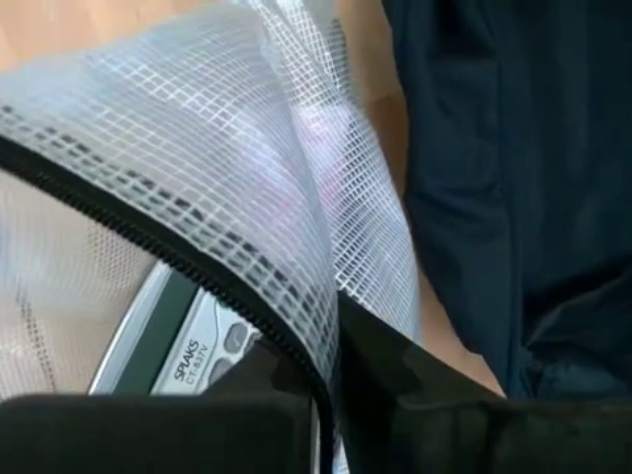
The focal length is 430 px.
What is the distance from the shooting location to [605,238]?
346 mm

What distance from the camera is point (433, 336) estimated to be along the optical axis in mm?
329

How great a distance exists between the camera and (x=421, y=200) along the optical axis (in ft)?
0.87

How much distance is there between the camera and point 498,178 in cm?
26.4

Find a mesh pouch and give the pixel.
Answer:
(195,224)

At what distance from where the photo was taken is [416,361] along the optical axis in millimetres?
69

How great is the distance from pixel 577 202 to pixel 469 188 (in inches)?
4.80

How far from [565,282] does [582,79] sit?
0.15m

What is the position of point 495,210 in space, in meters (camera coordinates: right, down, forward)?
(0.109, -0.017, 0.269)

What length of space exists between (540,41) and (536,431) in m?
0.32

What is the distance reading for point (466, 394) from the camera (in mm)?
59

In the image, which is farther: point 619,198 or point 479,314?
point 619,198

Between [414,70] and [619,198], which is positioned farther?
[619,198]

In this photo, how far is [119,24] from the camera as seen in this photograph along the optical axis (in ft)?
0.72

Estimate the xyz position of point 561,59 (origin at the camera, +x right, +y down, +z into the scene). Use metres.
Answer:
(0.164, -0.119, 0.297)

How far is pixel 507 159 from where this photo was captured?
28.5 centimetres

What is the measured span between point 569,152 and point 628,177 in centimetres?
6.5

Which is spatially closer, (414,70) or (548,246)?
(414,70)
